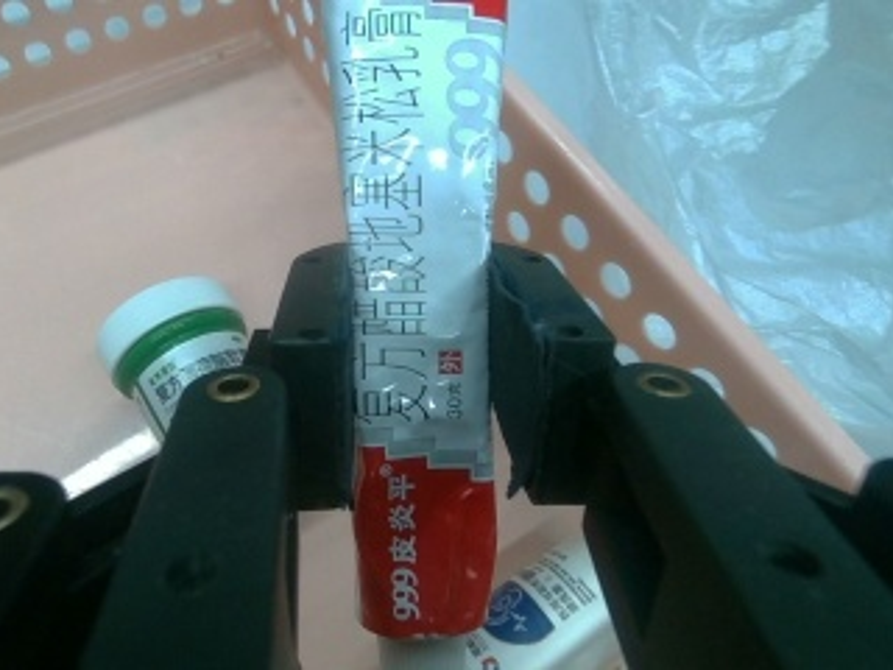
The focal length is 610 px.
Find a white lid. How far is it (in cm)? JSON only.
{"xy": [185, 294], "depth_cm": 16.2}
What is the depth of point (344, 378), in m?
0.082
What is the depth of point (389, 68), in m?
0.091
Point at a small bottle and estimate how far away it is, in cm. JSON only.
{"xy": [174, 330], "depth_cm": 15.8}
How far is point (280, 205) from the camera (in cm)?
22.2
